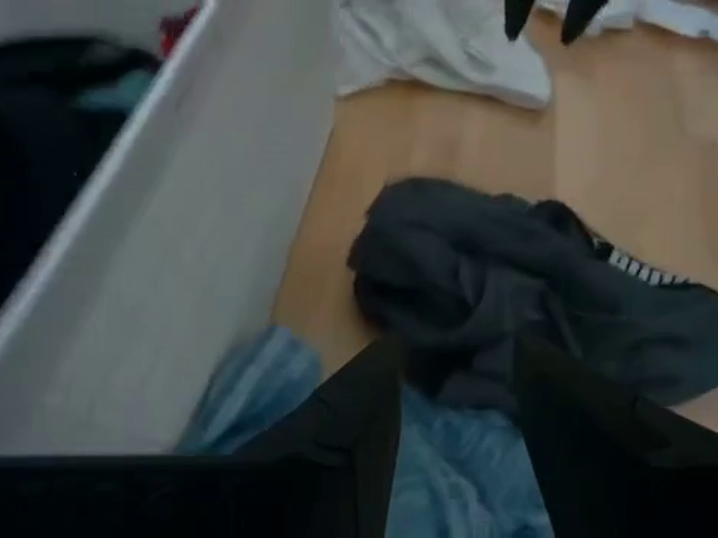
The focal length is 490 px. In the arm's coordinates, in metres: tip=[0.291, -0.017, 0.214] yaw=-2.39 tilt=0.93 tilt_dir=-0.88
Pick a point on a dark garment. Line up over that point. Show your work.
Dark garment: at (479, 266)
Spot straight below the gripper: (414, 480)
Error right in the picture ≈ 0.040 m
Error up in the picture ≈ 0.122 m
Picture right, in the arm's axes = (cos(yaw), sin(yaw)) = (cos(-2.39), sin(-2.39)) = (-0.731, -0.683)
Picture up, in the arm's axes = (-sin(yaw), cos(yaw)) = (0.683, -0.731)
Move = error right × picture right + error up × picture up = 0.040 × (-0.731, -0.683) + 0.122 × (0.683, -0.731) = (0.054, -0.117) m
Goal = tip + move = (0.291, -0.017) + (0.054, -0.117) = (0.345, -0.134) m
Distance to move = √(0.054² + (-0.117)²) = 0.129 m
Already lined up (within 0.02 m)? 0.129 ≥ 0.02, so no
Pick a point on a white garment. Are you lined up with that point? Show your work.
White garment: at (433, 42)
Spot straight below the gripper: (414, 480)
Error right in the picture ≈ 0.020 m
Error up in the picture ≈ 0.392 m
Picture right, in the arm's axes = (cos(yaw), sin(yaw)) = (cos(-2.39), sin(-2.39)) = (-0.731, -0.683)
Picture up, in the arm's axes = (-sin(yaw), cos(yaw)) = (0.683, -0.731)
Move = error right × picture right + error up × picture up = 0.020 × (-0.731, -0.683) + 0.392 × (0.683, -0.731) = (0.253, -0.300) m
Goal = tip + move = (0.291, -0.017) + (0.253, -0.300) = (0.544, -0.317) m
Distance to move = √(0.253² + (-0.300)²) = 0.392 m
Lined up (within 0.02 m)? 0.392 ≥ 0.02, so no
